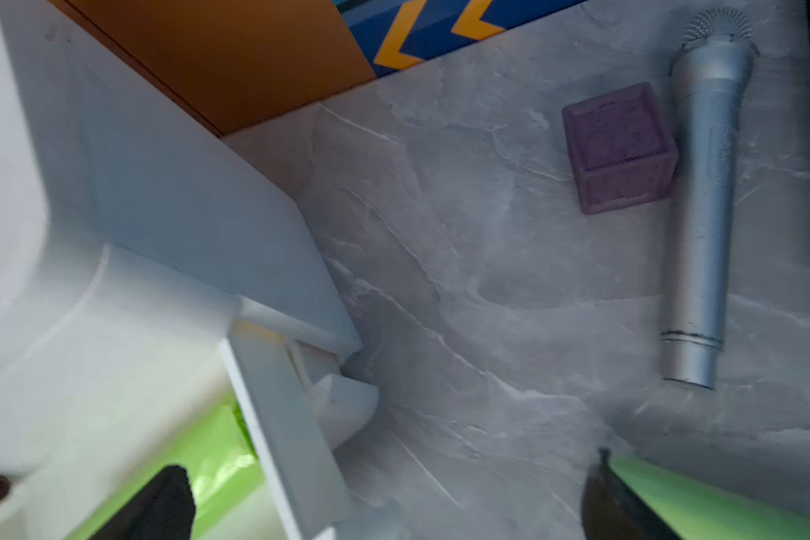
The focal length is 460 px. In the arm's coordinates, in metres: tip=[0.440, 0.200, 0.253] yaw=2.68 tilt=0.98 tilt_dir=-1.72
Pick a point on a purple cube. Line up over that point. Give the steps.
Purple cube: at (620, 148)
Where the gripper would land: (540, 476)
Offset right in the picture ≈ 0.079 m
Offset up in the picture ≈ 0.173 m
Picture right, in the arm's axes = (cos(yaw), sin(yaw)) = (cos(2.68), sin(2.68)) = (-0.895, 0.445)
Picture up, in the arm's axes = (-sin(yaw), cos(yaw)) = (-0.445, -0.895)
Move = offset right × picture right + offset up × picture up = 0.079 × (-0.895, 0.445) + 0.173 × (-0.445, -0.895) = (-0.148, -0.120) m
Goal = tip + move = (0.440, 0.200) + (-0.148, -0.120) = (0.292, 0.080) m
Length of the move = √((-0.148)² + (-0.120)²) = 0.191 m
Already lined up (within 0.02 m)? 0.191 ≥ 0.02, so no
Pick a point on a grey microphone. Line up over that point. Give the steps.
Grey microphone: at (705, 197)
Where the gripper would land: (540, 476)
Offset right in the picture ≈ 0.119 m
Offset up in the picture ≈ 0.142 m
Picture right, in the arm's axes = (cos(yaw), sin(yaw)) = (cos(2.68), sin(2.68)) = (-0.895, 0.445)
Picture up, in the arm's axes = (-sin(yaw), cos(yaw)) = (-0.445, -0.895)
Move = offset right × picture right + offset up × picture up = 0.119 × (-0.895, 0.445) + 0.142 × (-0.445, -0.895) = (-0.170, -0.074) m
Goal = tip + move = (0.440, 0.200) + (-0.170, -0.074) = (0.270, 0.126) m
Length of the move = √((-0.170)² + (-0.074)²) = 0.185 m
Already lined up (within 0.02 m)? 0.185 ≥ 0.02, so no
